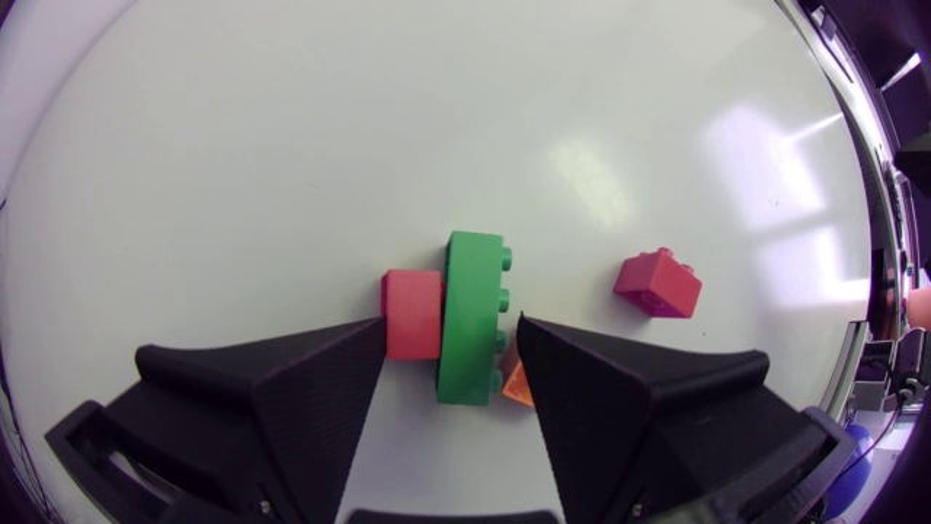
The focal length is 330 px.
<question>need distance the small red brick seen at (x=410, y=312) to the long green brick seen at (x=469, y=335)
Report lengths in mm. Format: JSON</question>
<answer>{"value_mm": 25}</answer>
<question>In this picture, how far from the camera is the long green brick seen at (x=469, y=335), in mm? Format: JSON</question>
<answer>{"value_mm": 125}</answer>
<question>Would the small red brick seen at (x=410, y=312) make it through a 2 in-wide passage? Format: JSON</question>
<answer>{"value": true}</answer>
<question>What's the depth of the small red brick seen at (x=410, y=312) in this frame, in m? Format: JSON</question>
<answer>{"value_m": 0.122}</answer>
